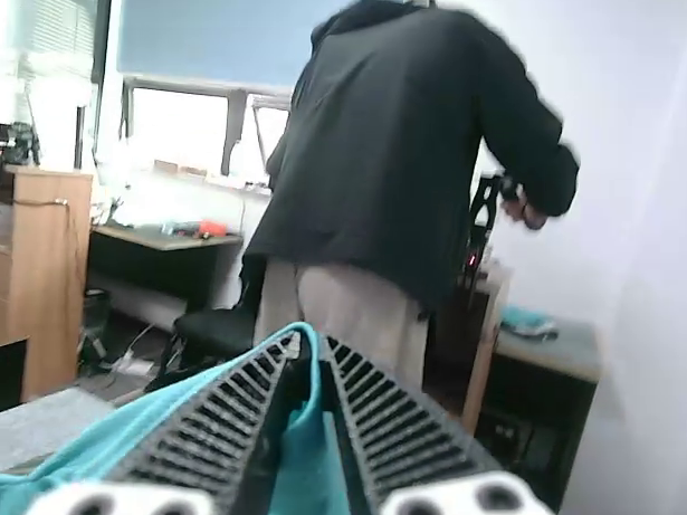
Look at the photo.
What depth would a depth sensor at the camera report for pixel (111, 132)?
About 2.41 m from the camera.
From the camera's point of view, is pixel (172, 107) or pixel (450, 318) farther away?
That's pixel (172, 107).
If I'm looking through this camera, how far away is pixel (320, 68)?
Roughly 0.90 m.
Can you tell me which is farther away, pixel (588, 43) or pixel (124, 101)?
It would be pixel (124, 101).
From pixel (588, 43), how far is pixel (60, 153)?
It's about 2.01 m.
What is the true 3D distance from pixel (450, 318) to pixel (320, 68)?
approx 0.54 m
How far away does pixel (60, 153) sit from the point where this was shot?
That's 2.14 m.
